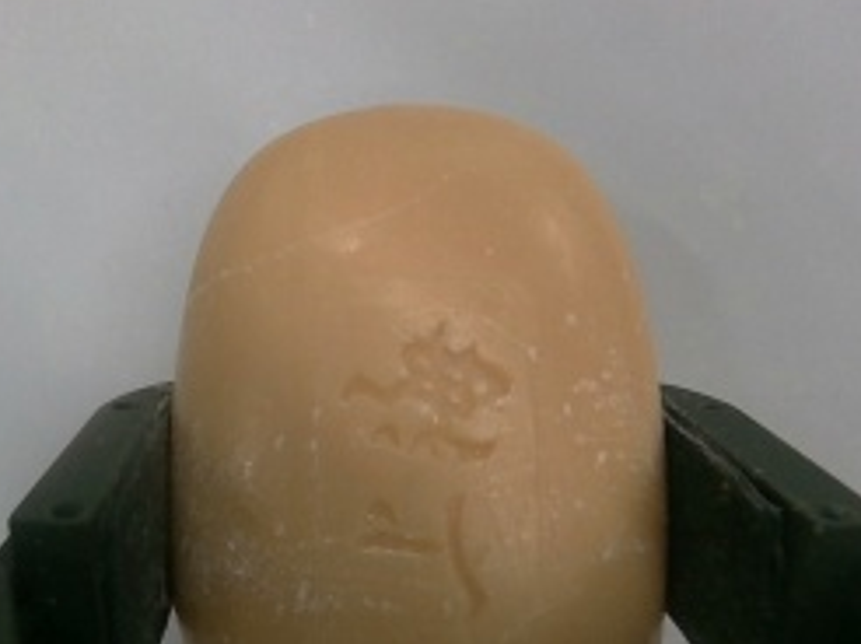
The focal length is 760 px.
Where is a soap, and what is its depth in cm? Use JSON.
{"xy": [418, 432], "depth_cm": 7.5}
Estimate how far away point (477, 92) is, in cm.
13.2
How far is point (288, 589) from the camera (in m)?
0.077
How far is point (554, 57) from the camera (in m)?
0.133
